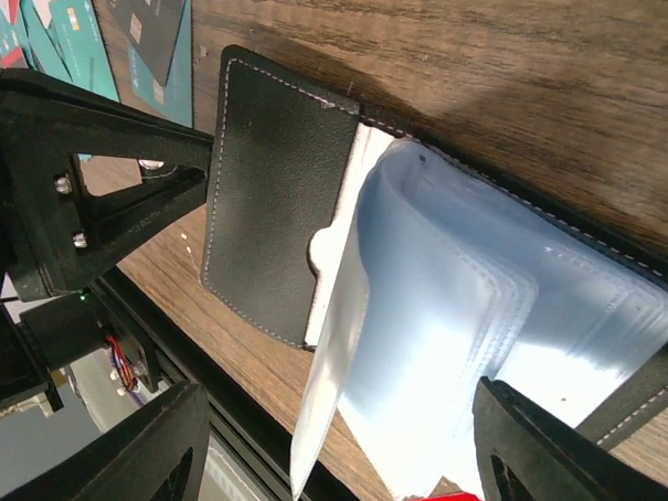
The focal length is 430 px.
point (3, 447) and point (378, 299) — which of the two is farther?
point (3, 447)

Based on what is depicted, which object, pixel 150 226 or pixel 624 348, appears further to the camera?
pixel 150 226

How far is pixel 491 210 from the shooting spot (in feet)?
0.343

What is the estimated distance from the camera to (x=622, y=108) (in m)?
0.085

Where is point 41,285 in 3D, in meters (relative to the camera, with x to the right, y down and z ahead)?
(-0.100, 0.012, 0.146)

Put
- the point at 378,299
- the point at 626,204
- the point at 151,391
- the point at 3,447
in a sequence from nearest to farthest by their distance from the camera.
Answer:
1. the point at 626,204
2. the point at 378,299
3. the point at 151,391
4. the point at 3,447

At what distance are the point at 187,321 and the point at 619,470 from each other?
27.7cm

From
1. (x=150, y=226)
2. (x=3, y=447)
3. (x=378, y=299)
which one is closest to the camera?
(x=378, y=299)

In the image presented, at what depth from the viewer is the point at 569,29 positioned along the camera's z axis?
8.6cm

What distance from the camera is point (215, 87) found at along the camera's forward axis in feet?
0.571

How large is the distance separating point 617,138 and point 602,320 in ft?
0.132

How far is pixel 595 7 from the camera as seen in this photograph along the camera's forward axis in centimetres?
8.2

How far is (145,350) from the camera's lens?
364mm

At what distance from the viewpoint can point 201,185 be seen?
0.172 metres

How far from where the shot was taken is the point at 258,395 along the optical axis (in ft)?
0.853

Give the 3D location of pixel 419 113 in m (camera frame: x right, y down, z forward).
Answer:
(0.023, -0.037, 0.116)

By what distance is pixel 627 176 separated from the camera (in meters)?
0.089

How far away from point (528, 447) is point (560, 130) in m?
0.066

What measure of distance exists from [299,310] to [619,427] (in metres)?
0.107

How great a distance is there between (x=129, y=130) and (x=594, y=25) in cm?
13.3

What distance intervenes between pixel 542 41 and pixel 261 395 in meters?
0.230

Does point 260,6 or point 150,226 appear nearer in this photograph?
point 260,6

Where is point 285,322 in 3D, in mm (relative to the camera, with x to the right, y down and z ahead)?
(-20, 29, 174)
